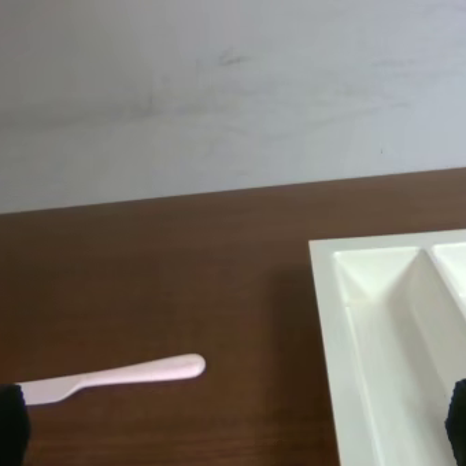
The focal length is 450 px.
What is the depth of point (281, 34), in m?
0.516
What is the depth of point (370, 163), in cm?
59.1
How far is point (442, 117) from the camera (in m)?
0.559
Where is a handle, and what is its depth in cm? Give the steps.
Pixel: (177, 368)
Endpoints: (81, 384), (205, 363)
Span in pixels = sqrt((205 - 81)^2 + (384 - 363)^2) = 126 px
Real span ≈ 9.3 cm
Distance = focal length * real span / span in pixels = 450 * 9.3 / 126 = 33.2 cm
